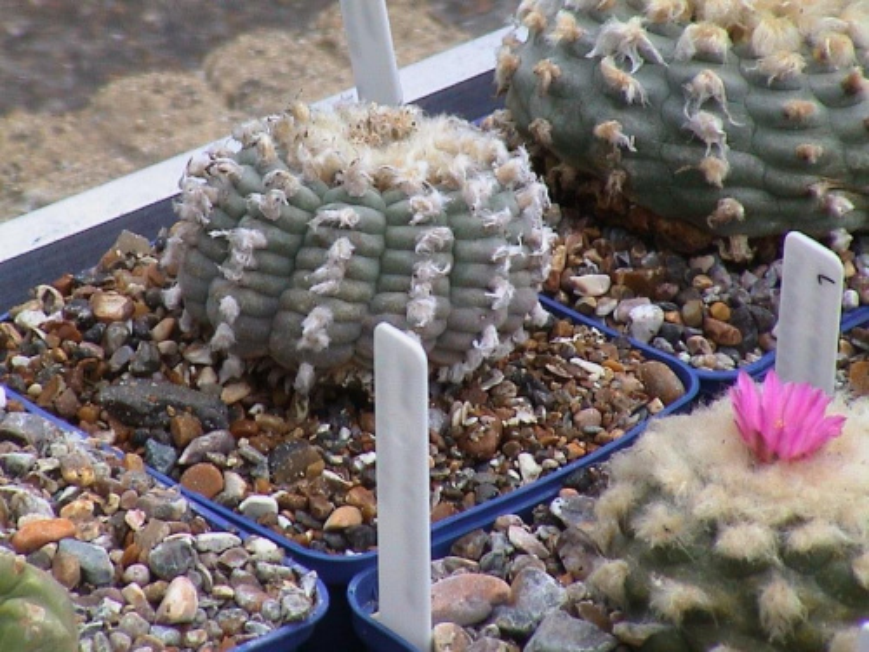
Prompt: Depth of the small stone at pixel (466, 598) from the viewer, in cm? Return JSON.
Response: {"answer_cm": 58.5}

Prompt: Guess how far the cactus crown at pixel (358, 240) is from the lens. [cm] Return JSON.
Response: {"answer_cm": 62.2}

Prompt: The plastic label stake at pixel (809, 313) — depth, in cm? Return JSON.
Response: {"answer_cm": 58.3}

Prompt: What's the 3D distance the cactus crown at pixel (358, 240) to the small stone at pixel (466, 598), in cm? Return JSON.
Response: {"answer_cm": 10.0}

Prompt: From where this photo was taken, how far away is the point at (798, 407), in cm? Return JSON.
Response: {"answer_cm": 52.3}

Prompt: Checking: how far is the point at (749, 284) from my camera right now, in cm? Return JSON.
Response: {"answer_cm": 72.4}

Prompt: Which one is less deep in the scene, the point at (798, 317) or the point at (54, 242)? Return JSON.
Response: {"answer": "point at (798, 317)"}

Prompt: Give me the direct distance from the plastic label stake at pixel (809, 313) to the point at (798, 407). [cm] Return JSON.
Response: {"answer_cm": 6.4}

